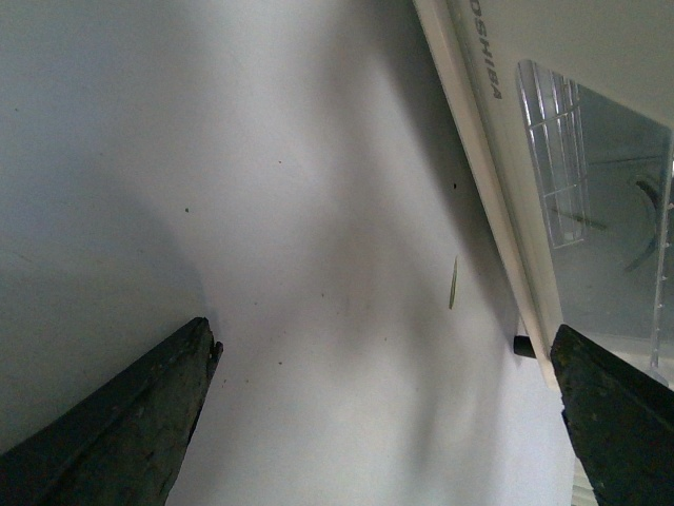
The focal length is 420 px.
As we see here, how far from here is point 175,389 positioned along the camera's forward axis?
8.0 centimetres

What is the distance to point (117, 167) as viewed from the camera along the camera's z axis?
0.271 ft

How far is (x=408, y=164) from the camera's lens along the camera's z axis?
0.599 feet

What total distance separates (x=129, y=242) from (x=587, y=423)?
3.96 inches

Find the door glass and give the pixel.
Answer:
[590, 159]

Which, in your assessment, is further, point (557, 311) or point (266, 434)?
point (557, 311)

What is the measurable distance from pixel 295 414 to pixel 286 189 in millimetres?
69

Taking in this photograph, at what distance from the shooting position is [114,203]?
0.08m

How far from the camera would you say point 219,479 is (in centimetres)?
10.5

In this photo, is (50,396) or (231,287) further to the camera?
(231,287)

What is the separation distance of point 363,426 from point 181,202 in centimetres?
11.4

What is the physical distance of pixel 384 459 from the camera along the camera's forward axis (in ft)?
0.58

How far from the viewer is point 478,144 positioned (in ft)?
0.55

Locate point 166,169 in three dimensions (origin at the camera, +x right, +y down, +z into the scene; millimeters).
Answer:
(-37, -20, 91)

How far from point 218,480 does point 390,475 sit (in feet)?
0.34

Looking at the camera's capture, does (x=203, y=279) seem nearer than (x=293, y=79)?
Yes

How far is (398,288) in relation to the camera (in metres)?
0.18

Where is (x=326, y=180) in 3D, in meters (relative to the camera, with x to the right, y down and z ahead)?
(-0.003, -0.025, 0.136)
